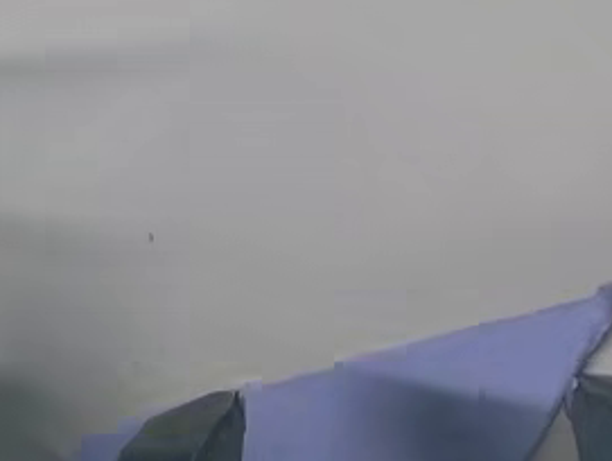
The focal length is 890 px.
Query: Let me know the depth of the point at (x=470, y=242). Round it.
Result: 11 cm.
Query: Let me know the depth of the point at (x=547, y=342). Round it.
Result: 10 cm.
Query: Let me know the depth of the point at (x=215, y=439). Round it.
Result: 8 cm.
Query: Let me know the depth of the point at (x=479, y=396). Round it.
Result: 10 cm.
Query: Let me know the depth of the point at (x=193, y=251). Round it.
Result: 15 cm.
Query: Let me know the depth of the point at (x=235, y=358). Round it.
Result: 13 cm.
